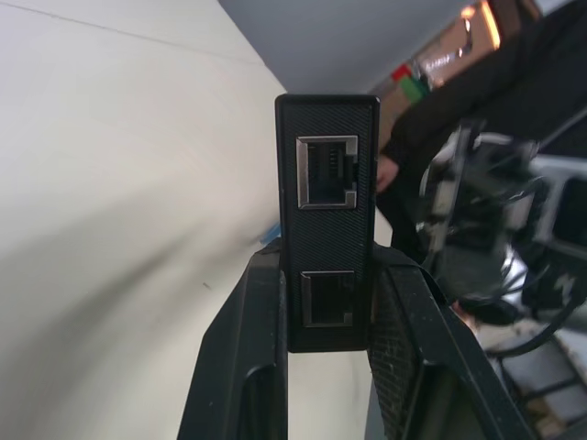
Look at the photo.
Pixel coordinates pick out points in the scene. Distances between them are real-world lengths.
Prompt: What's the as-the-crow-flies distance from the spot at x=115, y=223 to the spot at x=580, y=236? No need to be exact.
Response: Approx. 27 centimeters

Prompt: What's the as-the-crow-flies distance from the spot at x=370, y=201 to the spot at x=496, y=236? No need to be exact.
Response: Approx. 15 centimeters

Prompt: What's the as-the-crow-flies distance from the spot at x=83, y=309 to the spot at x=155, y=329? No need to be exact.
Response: Approx. 4 centimeters

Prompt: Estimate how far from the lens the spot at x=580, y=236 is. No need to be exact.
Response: Approx. 19 centimeters

